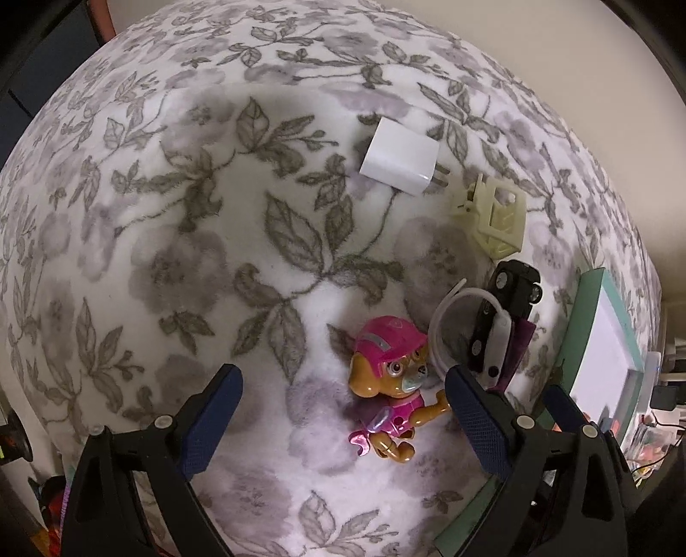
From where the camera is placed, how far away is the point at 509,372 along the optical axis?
0.415 feet

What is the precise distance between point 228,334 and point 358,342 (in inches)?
2.80

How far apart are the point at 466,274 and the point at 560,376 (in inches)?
4.77

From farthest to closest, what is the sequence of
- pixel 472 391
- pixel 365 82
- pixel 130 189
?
1. pixel 365 82
2. pixel 130 189
3. pixel 472 391

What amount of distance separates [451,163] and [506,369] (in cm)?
15.0

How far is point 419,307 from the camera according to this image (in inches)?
6.01

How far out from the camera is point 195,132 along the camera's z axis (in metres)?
0.145

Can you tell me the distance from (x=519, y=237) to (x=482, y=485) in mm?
187

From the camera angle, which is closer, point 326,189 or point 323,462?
point 323,462

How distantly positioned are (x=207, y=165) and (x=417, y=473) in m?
0.247

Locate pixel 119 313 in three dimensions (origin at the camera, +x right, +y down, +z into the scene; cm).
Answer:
(-14.3, 1.2, 12.4)

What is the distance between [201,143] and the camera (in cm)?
14.5

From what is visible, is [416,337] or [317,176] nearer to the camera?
[416,337]

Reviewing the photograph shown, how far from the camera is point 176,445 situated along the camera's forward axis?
0.059m

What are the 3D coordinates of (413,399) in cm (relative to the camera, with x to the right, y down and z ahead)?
(3.6, 5.3, 12.2)

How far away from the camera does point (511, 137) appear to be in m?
0.187

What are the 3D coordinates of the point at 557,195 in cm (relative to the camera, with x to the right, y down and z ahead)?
(22.2, -10.2, 18.9)

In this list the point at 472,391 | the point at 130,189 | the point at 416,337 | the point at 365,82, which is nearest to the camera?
the point at 472,391

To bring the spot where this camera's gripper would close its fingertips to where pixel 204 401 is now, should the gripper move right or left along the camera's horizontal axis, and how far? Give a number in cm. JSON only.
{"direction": "left", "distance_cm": 4.9}

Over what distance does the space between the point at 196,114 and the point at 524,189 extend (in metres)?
0.280

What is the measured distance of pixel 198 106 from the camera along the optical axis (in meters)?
0.144

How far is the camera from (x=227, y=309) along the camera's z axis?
13.6 cm

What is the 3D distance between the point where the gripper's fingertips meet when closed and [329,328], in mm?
22

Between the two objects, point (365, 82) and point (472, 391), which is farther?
point (365, 82)

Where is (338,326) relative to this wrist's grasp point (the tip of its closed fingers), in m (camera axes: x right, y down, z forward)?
(-0.002, -0.017, 0.014)

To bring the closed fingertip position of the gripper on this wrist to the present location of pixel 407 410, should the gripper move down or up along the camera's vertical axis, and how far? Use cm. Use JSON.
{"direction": "down", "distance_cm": 2.4}

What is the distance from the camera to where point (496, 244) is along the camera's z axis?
155mm
